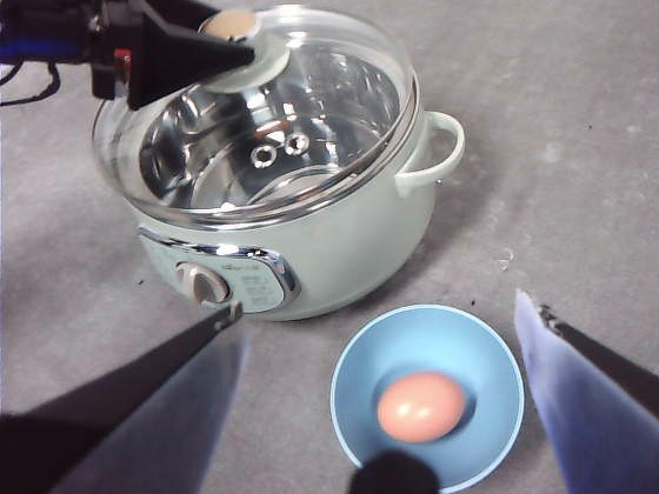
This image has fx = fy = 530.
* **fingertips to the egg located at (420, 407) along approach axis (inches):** 6
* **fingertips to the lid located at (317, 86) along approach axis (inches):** 14
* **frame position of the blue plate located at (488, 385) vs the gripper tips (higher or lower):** lower
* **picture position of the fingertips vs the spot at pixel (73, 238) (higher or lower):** lower
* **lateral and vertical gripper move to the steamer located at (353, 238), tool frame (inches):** left: 1 and down: 3
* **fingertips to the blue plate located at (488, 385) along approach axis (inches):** 7
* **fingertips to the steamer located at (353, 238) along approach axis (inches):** 9
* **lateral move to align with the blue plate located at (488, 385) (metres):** right: 0.07
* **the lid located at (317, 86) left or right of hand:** left
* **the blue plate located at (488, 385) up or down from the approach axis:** down
